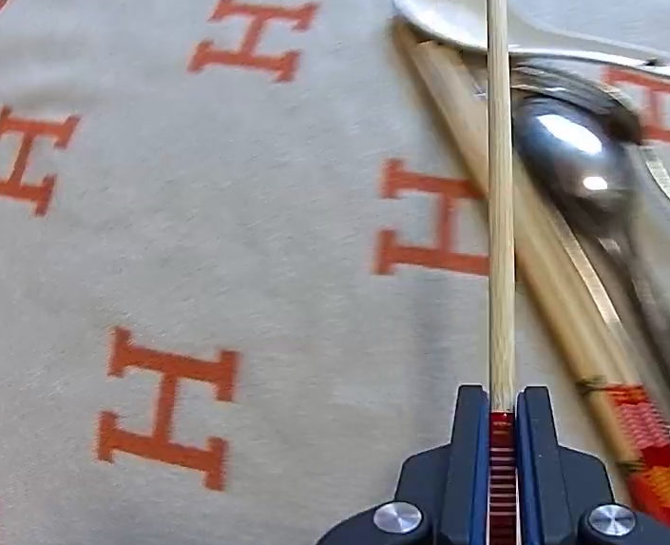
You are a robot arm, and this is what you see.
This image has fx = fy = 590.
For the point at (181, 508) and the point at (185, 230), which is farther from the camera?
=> the point at (185, 230)
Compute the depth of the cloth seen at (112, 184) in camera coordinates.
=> 20.9 cm
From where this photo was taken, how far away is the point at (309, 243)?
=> 19.9 cm
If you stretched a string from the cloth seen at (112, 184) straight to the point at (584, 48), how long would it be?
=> 19.1 cm
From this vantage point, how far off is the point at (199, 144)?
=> 21.4 cm
